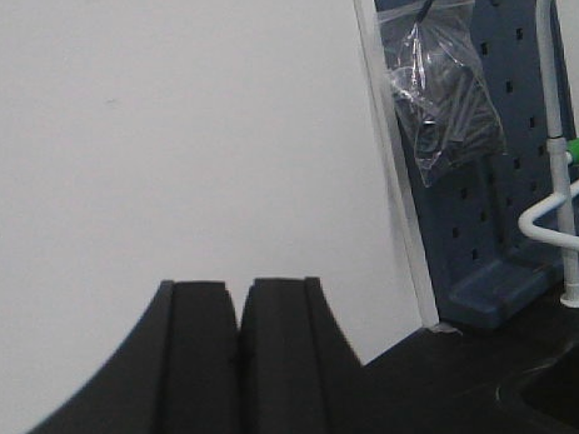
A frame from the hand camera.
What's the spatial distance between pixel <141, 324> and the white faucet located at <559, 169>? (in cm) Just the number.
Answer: 98.6
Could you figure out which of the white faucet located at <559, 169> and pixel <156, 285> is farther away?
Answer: white faucet located at <559, 169>
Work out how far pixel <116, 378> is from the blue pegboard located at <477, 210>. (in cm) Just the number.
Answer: 106.9
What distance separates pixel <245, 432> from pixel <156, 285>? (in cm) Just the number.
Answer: 71.4
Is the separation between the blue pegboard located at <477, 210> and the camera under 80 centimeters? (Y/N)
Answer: N
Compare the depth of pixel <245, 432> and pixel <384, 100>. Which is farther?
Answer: pixel <384, 100>
